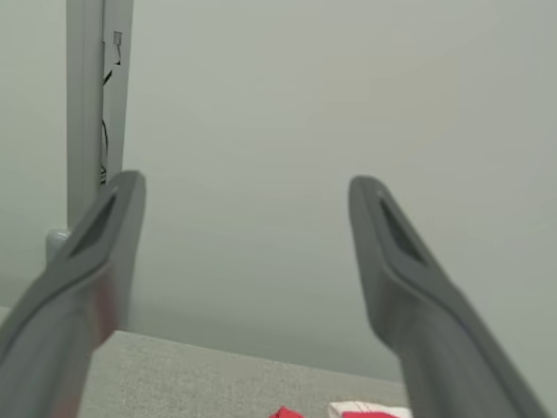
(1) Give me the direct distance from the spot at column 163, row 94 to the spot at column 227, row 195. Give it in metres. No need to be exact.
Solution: 0.14 m
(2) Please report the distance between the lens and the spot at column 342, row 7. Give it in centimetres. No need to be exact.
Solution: 48 cm
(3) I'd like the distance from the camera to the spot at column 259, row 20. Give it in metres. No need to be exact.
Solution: 0.49 m
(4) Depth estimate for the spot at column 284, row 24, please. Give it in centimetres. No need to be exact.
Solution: 49 cm
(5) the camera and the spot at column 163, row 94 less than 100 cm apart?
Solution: yep
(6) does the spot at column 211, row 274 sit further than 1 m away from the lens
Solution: nope
